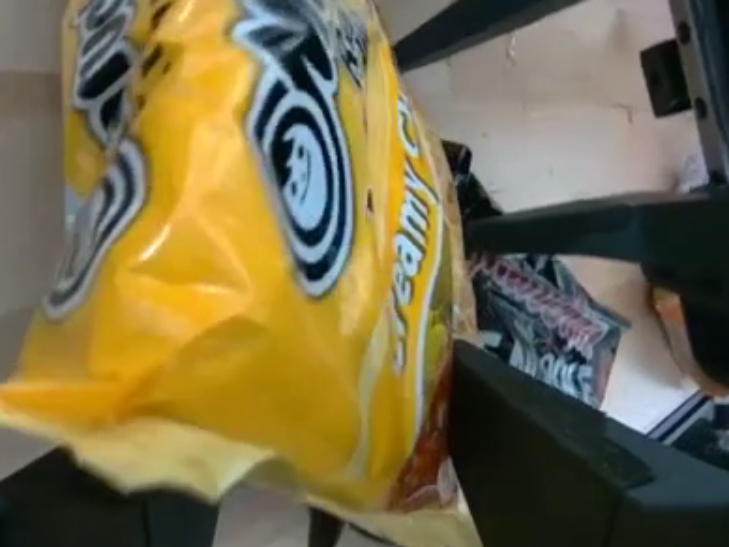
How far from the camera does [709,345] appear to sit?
0.19 m

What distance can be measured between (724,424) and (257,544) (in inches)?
21.04

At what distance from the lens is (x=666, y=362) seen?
39.0 centimetres

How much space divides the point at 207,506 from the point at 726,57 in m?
0.16

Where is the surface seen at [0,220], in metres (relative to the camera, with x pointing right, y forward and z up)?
(-0.070, 0.108, 0.010)

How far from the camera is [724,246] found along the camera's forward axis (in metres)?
0.15

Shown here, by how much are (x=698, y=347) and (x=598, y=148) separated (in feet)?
0.42

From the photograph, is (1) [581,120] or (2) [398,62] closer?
(2) [398,62]

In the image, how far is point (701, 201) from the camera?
6.03 inches

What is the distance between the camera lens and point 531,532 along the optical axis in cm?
7.9

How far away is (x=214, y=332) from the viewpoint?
6.0 cm

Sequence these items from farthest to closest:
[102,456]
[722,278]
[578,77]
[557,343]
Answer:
[578,77]
[557,343]
[722,278]
[102,456]

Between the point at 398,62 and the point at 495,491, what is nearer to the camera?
the point at 495,491

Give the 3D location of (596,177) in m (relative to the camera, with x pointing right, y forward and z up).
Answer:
(0.107, 0.299, 0.045)

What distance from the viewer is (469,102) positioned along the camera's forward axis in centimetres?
21.7

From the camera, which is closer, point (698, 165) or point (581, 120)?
point (581, 120)

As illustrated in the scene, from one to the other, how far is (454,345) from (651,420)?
1.061ft

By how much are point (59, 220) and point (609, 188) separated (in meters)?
0.27

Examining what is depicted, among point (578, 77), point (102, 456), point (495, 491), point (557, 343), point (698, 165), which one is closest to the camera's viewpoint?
point (102, 456)

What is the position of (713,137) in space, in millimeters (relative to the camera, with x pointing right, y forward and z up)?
(87, 164, 34)

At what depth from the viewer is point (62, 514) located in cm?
4.2

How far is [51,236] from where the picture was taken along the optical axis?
0.378ft

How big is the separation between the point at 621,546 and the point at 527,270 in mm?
132
